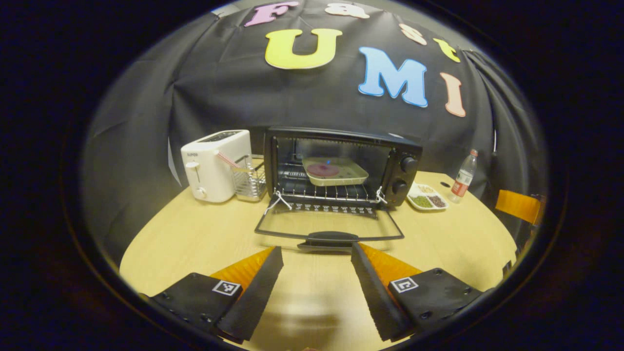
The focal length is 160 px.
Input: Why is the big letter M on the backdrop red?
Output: The big letter M is actually blue, not red.
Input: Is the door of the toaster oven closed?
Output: No, the oven door is hanging open.
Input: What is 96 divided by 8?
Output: It's 12.
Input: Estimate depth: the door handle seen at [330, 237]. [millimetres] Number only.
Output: 244
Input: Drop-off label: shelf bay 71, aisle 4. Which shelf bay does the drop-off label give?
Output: The label gives shelf bay 71.
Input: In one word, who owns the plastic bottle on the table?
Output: Unknown
